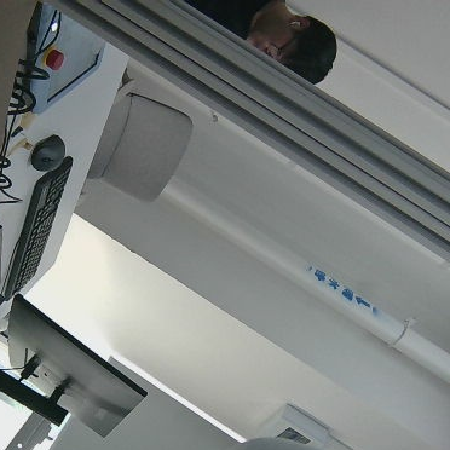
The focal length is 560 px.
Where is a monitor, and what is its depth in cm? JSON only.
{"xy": [99, 393], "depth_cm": 117.7}
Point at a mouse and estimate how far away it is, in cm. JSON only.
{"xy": [47, 154], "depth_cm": 112.0}
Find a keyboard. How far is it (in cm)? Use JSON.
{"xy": [47, 190], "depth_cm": 127.2}
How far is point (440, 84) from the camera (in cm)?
218.3
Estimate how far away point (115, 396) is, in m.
1.137
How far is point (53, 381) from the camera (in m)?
1.294
